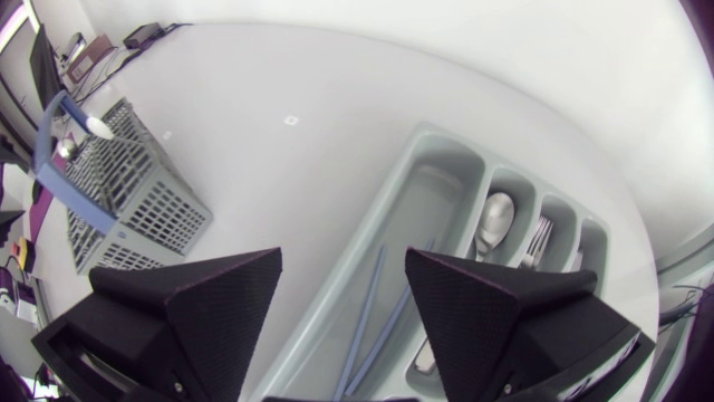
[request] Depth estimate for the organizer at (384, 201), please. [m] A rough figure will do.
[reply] 0.22 m
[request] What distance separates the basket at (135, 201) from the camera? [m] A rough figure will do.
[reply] 0.16 m
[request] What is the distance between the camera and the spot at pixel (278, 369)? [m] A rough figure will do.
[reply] 0.16 m
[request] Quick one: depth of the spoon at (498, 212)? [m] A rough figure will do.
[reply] 0.23 m
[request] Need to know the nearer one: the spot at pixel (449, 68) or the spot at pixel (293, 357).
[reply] The spot at pixel (293, 357)
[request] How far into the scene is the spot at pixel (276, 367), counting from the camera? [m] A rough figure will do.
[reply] 0.16 m
